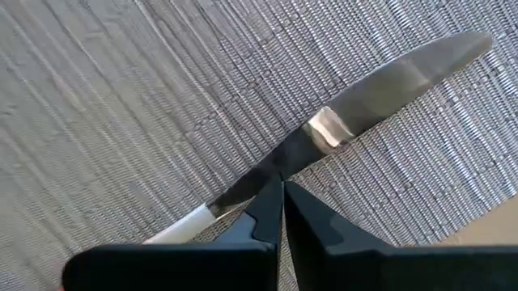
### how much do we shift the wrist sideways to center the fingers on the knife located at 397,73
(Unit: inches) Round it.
right 2 inches

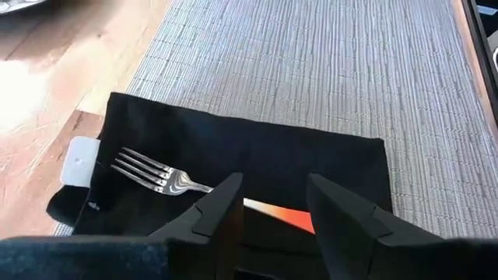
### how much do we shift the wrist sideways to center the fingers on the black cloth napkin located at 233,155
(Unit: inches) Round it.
left 1 inch

